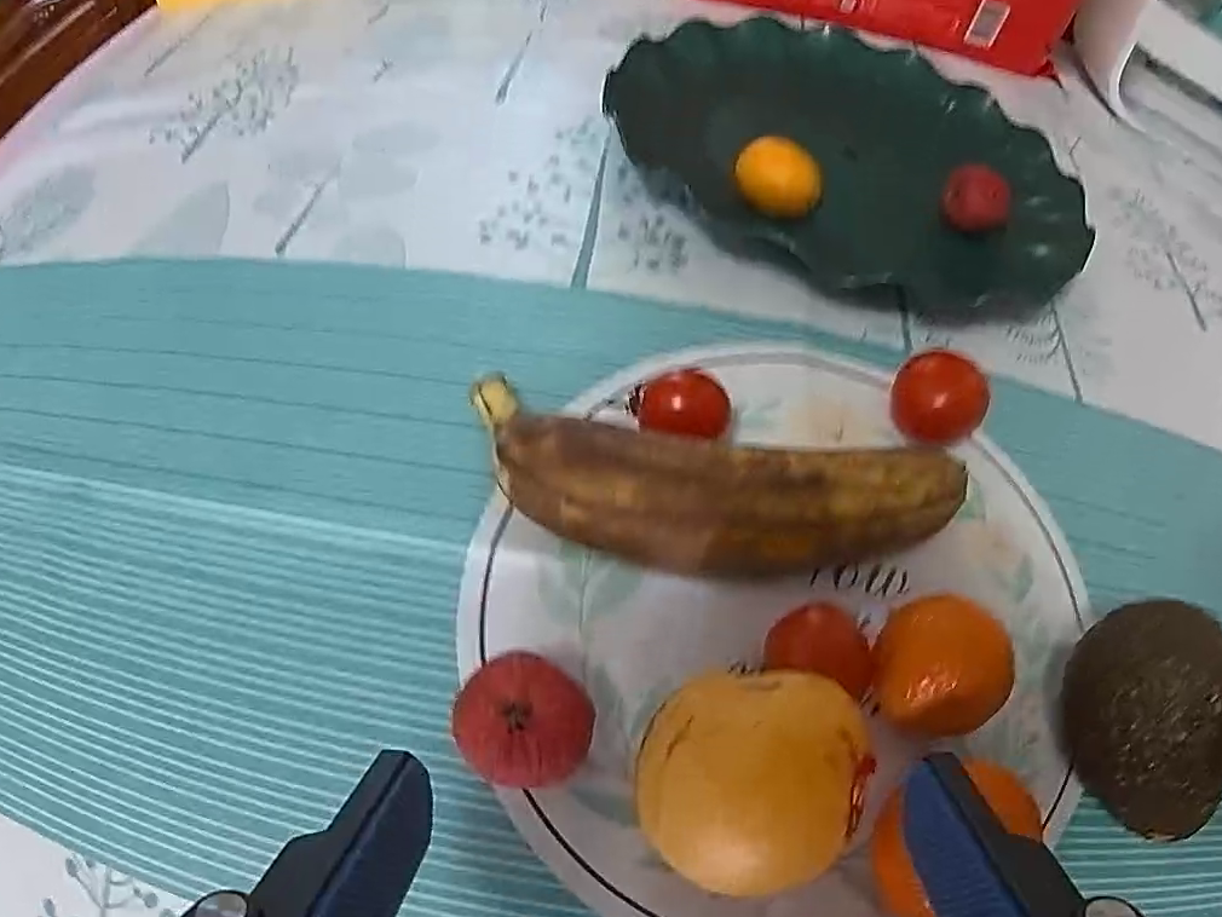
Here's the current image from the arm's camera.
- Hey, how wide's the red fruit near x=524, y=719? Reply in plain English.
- For the red fruit near x=524, y=719, the width is 33 mm.
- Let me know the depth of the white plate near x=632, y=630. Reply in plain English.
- The camera sees the white plate near x=632, y=630 at a depth of 208 mm.
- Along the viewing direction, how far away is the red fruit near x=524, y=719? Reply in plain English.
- Judging by eye, the red fruit near x=524, y=719 is 167 mm from the camera.
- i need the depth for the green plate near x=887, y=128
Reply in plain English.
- The distance between the lens and the green plate near x=887, y=128 is 329 mm.
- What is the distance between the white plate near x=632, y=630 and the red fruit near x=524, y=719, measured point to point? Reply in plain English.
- The Euclidean distance from the white plate near x=632, y=630 to the red fruit near x=524, y=719 measures 50 mm.
